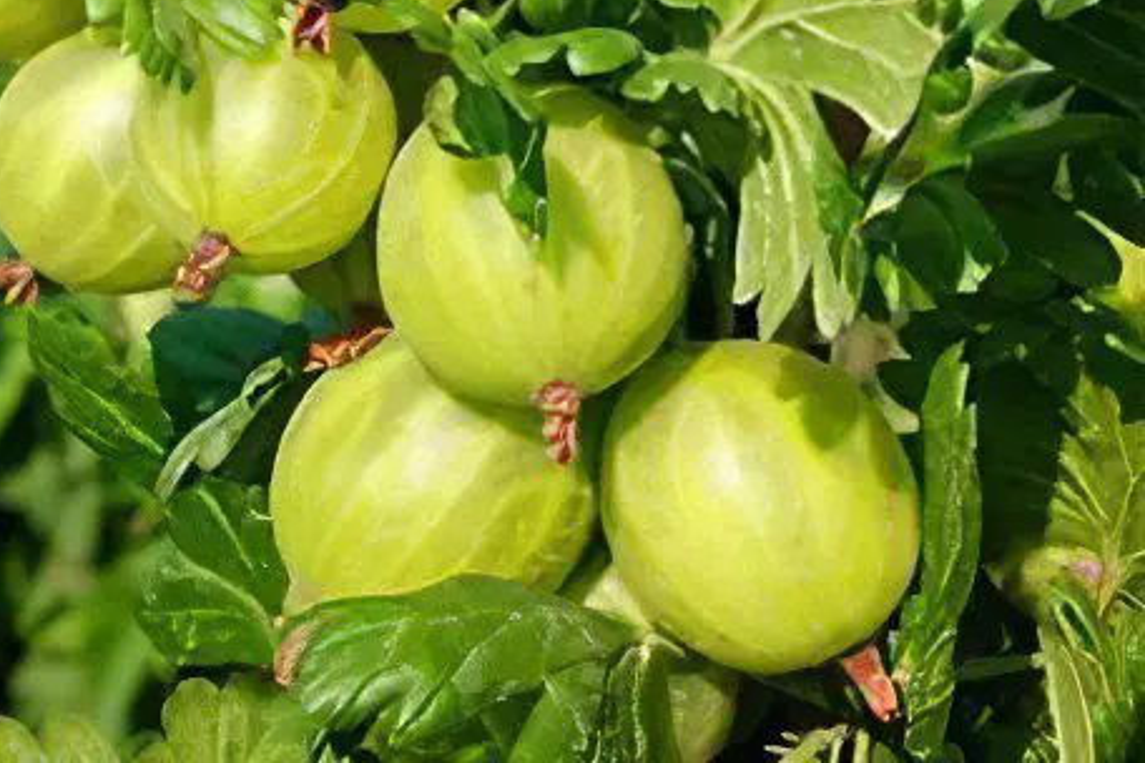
> Width across the round fruit at x=528, y=282, please. Report lengths in cm.
That'd be about 2.2 cm.
> The round fruit at x=528, y=282 and the green leaf at x=779, y=41: distance in cm?
It comes to 2.5 cm.
> Looking at this photo, what's the depth of the green leaf at x=779, y=41 in cm?
The green leaf at x=779, y=41 sits about 24.6 cm away.
> Please report the distance between the lens and the round fruit at x=528, y=282. Report lengths in cm.
About 24.6 cm from the camera.
